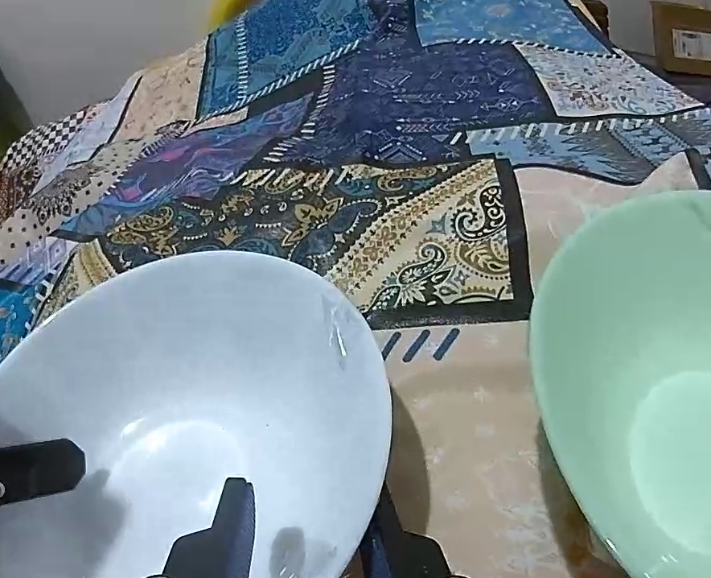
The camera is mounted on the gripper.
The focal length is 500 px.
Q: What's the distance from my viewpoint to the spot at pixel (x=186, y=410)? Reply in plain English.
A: Roughly 15.9 cm from the viewpoint.
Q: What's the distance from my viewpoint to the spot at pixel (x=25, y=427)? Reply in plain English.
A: Roughly 13.6 cm from the viewpoint.
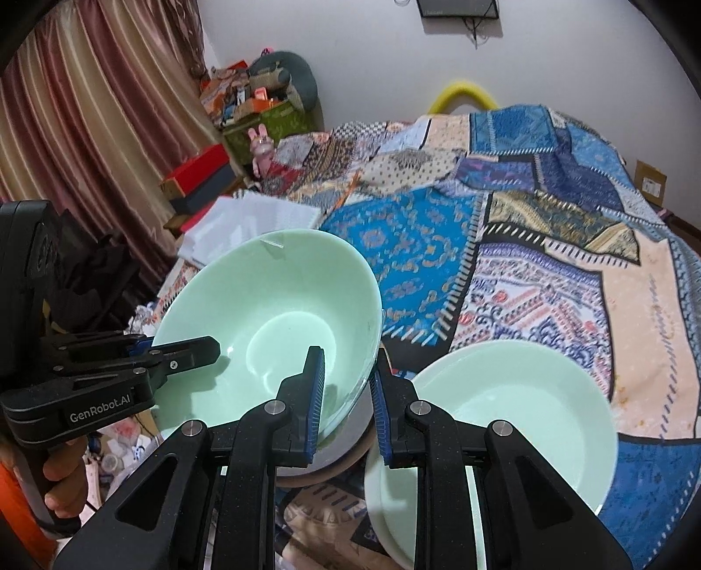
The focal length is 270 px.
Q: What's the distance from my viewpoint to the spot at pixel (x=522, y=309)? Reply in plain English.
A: Roughly 20.3 cm from the viewpoint.
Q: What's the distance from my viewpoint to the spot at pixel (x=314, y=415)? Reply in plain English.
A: Roughly 7.5 cm from the viewpoint.
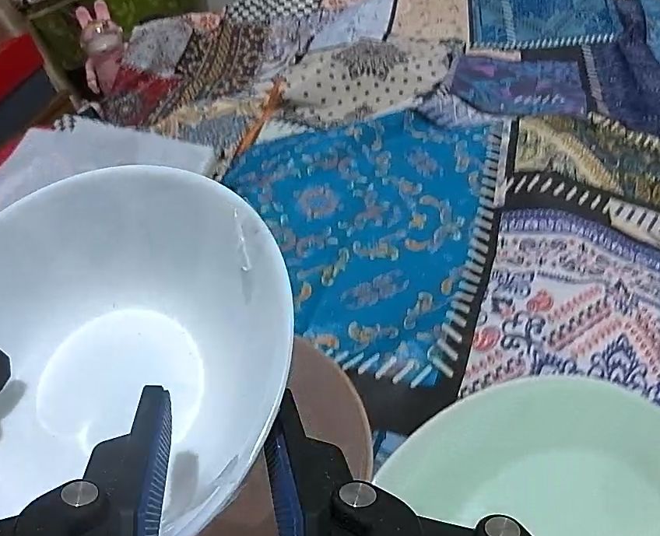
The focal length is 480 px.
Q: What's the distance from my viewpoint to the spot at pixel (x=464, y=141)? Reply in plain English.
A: Roughly 36.9 cm from the viewpoint.
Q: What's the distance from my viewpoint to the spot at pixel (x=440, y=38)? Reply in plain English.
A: Roughly 65.9 cm from the viewpoint.
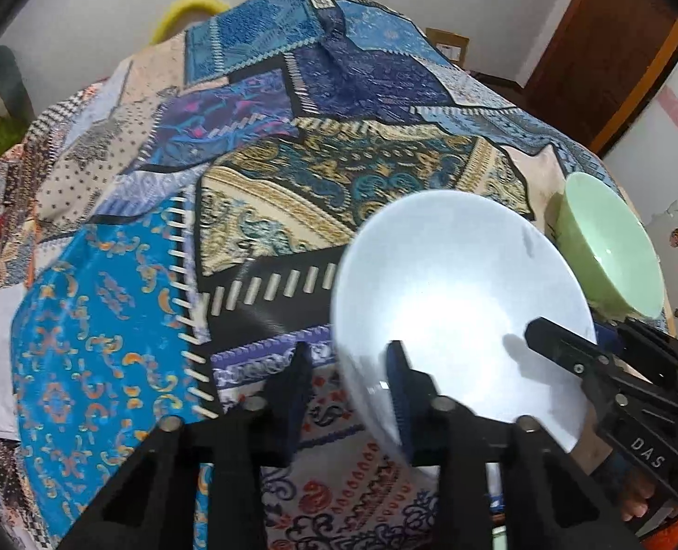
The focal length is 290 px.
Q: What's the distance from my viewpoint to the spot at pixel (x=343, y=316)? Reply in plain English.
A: Roughly 9.3 cm from the viewpoint.
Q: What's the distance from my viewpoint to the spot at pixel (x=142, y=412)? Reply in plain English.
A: Roughly 11.5 cm from the viewpoint.
